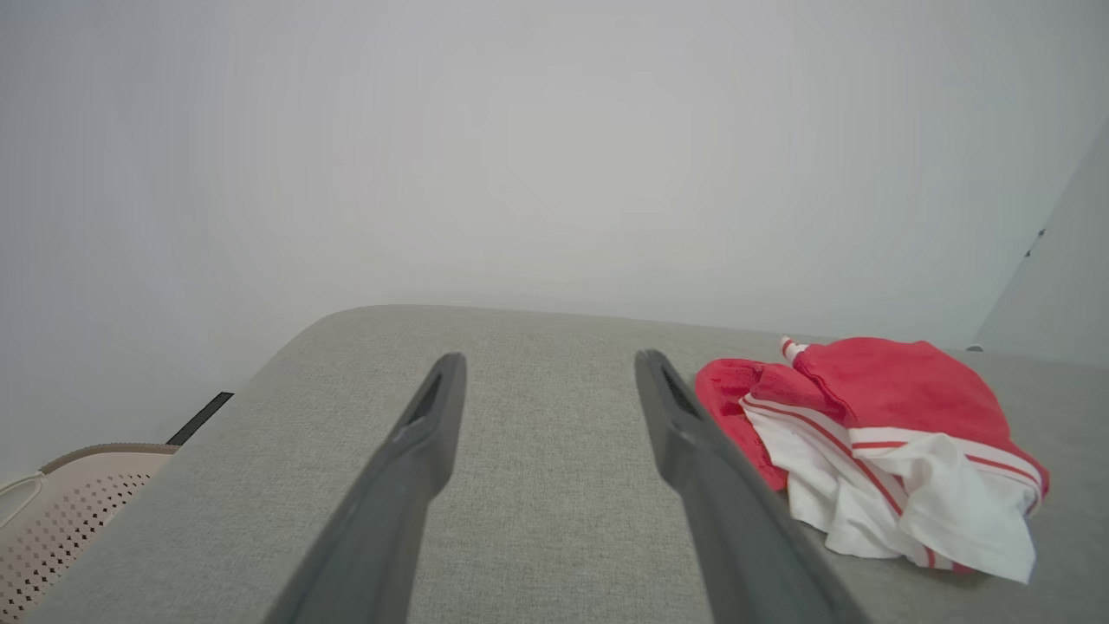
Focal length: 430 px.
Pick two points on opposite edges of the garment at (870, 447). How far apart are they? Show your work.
Real size ≈ 14.8 cm
Edge pixels: (852, 556), (888, 339)
Apparent size = sqrt((888 - 852)^2 + (556 - 339)^2) = 220 px
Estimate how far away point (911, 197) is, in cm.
58.6
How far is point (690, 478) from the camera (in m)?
0.07
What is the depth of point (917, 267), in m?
0.64
